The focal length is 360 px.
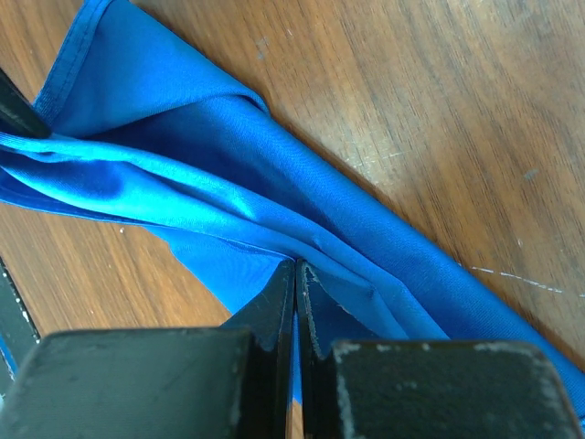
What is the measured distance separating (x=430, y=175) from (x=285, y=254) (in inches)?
2.38

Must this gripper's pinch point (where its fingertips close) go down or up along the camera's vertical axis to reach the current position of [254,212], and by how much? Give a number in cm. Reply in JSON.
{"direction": "up", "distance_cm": 2.3}

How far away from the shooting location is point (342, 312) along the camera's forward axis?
0.092m

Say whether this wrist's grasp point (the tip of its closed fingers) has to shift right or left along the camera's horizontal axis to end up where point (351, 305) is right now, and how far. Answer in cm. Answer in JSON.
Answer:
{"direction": "right", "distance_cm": 2.1}

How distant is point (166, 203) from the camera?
14.2 centimetres

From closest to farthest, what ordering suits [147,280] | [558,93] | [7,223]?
[558,93] → [147,280] → [7,223]

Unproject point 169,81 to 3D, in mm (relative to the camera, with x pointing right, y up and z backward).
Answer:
(-52, 58, -143)

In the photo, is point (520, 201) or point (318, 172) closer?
point (520, 201)

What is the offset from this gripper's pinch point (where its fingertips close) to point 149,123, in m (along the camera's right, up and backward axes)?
(-0.064, 0.062, -0.005)

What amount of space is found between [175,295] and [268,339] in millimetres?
143

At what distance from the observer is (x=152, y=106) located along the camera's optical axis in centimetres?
14.7

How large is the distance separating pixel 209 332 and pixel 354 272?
10.5 cm

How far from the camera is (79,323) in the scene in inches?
10.06

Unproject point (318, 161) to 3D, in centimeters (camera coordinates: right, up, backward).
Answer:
(0.7, 2.4, -13.4)

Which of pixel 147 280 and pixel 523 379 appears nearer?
pixel 523 379

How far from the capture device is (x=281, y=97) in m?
0.139

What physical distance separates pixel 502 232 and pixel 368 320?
5.6cm

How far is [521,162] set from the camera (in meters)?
0.110

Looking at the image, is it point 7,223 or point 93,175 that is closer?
point 93,175

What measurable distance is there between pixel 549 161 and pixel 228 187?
0.348 ft

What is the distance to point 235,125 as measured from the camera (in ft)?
0.460

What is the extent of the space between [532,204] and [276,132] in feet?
0.296

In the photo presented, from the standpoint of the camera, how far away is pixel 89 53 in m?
0.153

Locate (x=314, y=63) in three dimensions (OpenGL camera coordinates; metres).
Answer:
(0.005, 0.058, -0.129)

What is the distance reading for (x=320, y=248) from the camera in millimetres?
135

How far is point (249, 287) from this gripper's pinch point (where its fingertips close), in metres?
0.027

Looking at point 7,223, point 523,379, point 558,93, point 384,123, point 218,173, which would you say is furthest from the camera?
point 7,223
